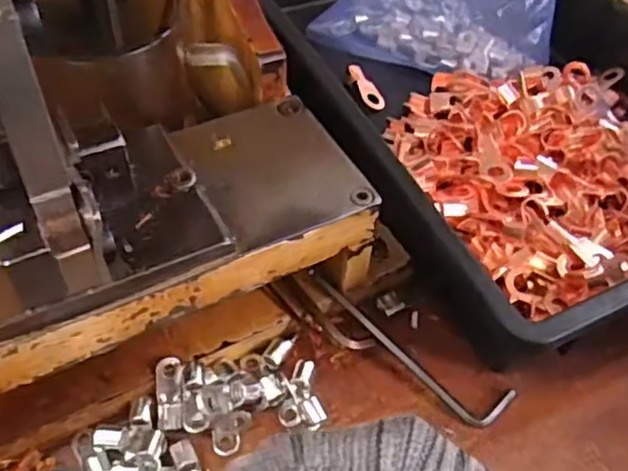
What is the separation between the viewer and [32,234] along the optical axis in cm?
22.5

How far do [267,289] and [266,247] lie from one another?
67mm

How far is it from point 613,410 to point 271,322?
18.0cm

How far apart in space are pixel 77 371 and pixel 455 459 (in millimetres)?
188

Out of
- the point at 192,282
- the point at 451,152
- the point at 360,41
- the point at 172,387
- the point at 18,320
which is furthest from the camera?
the point at 360,41

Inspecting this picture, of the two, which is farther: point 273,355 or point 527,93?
point 527,93

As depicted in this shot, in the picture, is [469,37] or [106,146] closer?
[106,146]

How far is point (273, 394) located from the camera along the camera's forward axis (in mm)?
316

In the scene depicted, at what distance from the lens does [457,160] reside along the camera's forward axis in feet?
1.323

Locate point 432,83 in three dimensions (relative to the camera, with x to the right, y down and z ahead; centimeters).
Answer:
(8.8, -11.3, 48.4)

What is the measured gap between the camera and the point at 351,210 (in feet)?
0.973

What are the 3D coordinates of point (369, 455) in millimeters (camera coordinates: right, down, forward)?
(18, 71, 210)

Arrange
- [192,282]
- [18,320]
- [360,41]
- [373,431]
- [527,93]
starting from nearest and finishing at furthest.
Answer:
[373,431] < [18,320] < [192,282] < [527,93] < [360,41]

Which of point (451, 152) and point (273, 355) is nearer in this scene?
point (273, 355)

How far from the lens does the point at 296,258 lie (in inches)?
11.75

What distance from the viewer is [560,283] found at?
1.123 feet

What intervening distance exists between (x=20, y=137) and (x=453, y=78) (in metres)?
0.359

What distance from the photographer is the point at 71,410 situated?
0.299m

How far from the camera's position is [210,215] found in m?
0.274

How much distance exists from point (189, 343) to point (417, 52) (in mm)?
297

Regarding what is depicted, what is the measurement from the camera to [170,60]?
0.311 m

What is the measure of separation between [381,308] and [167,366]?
119mm

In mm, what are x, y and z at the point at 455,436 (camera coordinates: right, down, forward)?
(69, 98, 318)
